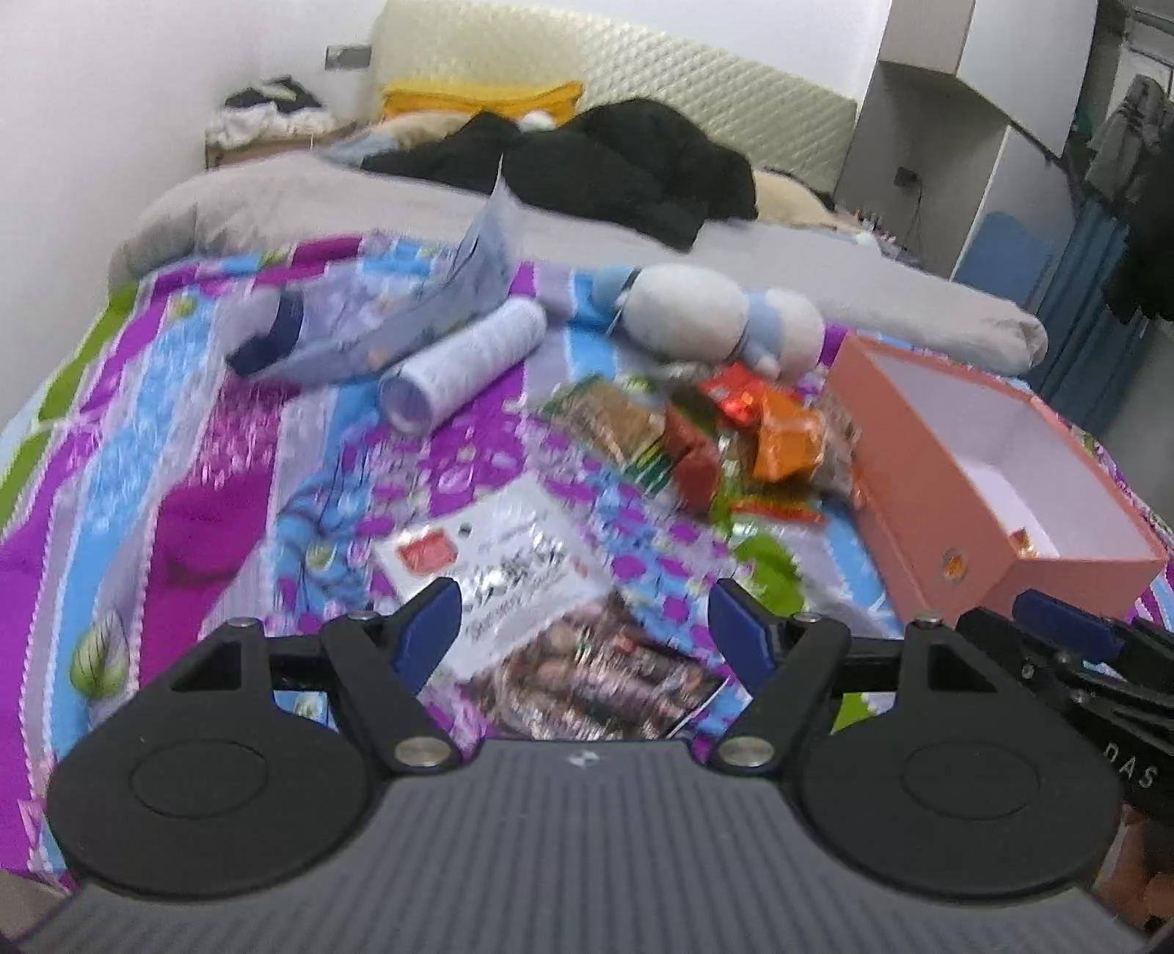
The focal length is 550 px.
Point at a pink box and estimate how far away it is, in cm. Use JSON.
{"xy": [988, 435], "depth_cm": 57.6}
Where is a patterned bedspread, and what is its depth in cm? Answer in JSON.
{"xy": [173, 494], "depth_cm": 27.2}
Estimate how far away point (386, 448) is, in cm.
40.0
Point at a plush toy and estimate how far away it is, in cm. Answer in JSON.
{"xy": [687, 312], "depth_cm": 52.9}
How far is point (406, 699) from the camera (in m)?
0.070
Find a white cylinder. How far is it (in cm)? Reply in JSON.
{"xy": [425, 389], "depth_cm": 39.6}
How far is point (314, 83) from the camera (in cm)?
147.2
